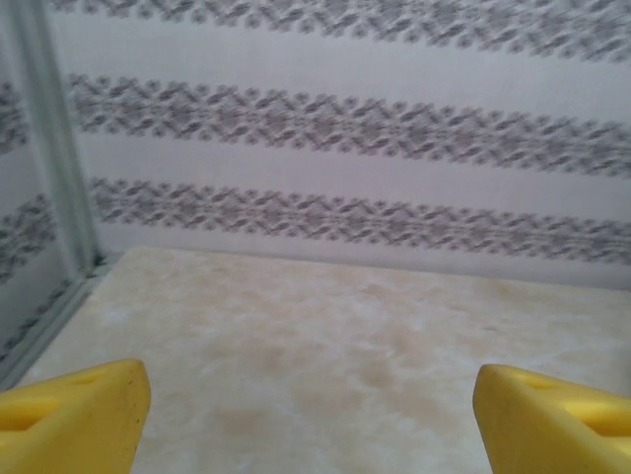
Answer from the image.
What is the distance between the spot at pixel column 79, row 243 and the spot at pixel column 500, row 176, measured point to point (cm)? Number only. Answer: 59
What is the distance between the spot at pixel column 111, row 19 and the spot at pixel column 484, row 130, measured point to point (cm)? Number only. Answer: 46
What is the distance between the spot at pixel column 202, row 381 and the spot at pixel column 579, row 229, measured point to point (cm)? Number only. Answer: 54
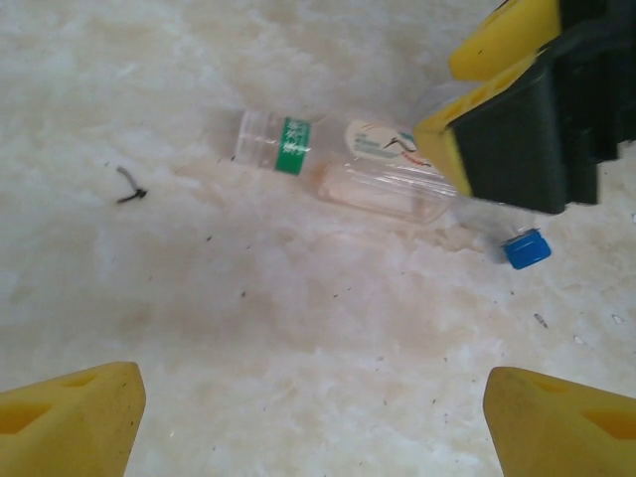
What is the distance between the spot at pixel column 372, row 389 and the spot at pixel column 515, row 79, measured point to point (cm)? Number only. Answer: 21
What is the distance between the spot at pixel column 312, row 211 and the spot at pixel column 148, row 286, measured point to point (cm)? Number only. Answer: 13
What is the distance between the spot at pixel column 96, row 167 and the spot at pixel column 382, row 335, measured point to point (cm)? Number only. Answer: 24
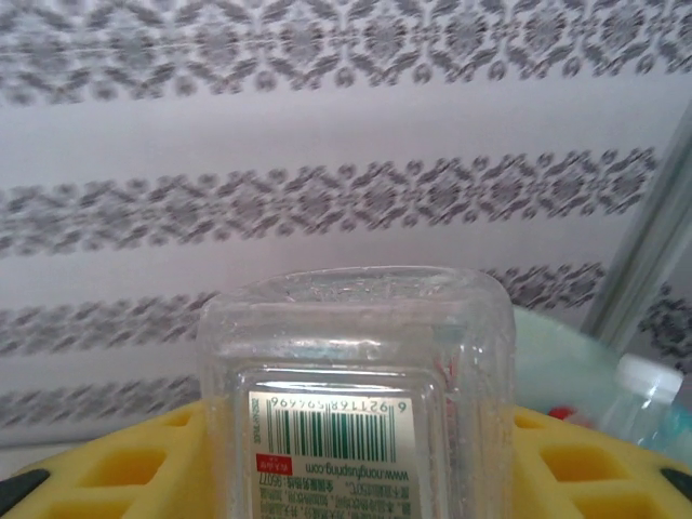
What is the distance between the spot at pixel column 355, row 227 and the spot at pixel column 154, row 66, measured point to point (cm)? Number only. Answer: 21
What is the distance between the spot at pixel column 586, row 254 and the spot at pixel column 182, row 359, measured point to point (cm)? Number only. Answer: 47
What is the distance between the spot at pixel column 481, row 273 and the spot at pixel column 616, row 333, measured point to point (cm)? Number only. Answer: 19
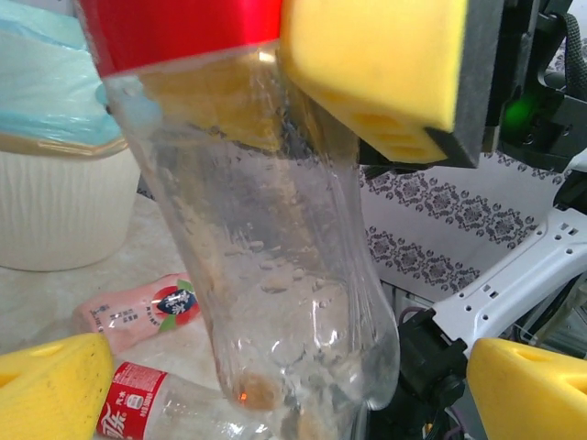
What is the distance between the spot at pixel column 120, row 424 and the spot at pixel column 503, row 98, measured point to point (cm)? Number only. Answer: 38
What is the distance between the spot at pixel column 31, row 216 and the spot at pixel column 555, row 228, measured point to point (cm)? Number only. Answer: 60
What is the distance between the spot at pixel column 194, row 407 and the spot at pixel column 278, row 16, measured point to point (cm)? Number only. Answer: 42
